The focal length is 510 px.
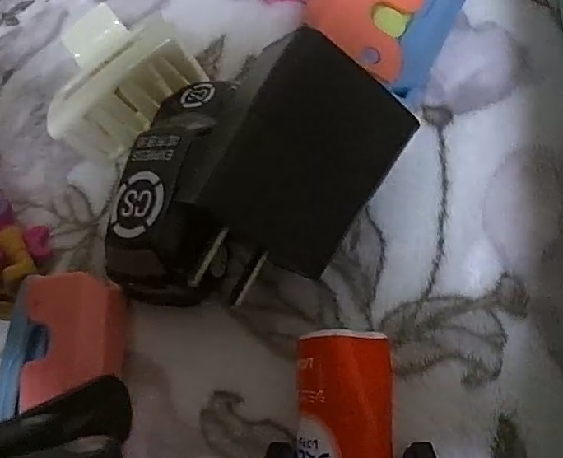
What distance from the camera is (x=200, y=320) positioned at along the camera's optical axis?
145 millimetres

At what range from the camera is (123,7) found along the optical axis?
21.5cm

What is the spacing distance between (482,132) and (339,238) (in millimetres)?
58

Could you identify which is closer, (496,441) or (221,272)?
(496,441)

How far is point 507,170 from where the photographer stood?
0.13 m

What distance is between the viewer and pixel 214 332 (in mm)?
142

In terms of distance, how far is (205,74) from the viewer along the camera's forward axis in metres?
0.17

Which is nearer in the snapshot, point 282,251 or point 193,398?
point 282,251

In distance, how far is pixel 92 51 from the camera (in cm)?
17.4

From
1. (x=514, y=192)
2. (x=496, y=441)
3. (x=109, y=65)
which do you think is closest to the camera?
(x=496, y=441)

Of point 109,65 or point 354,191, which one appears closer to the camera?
point 354,191

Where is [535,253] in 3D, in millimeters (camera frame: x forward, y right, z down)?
(123, 67, 5)

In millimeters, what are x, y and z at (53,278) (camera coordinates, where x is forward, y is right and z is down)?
(142, -69, 12)

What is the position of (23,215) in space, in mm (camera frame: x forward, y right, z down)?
(186, -104, -9)

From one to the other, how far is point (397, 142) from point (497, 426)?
76mm

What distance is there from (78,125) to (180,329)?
0.07m

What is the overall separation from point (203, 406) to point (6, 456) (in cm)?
6.8

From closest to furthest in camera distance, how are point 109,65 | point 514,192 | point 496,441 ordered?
point 496,441, point 514,192, point 109,65

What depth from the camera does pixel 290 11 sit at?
18.0 centimetres

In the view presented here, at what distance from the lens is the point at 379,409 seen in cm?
10.2

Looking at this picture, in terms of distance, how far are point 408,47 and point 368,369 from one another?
3.69 inches

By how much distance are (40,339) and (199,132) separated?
0.08m

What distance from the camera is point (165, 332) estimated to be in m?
0.15
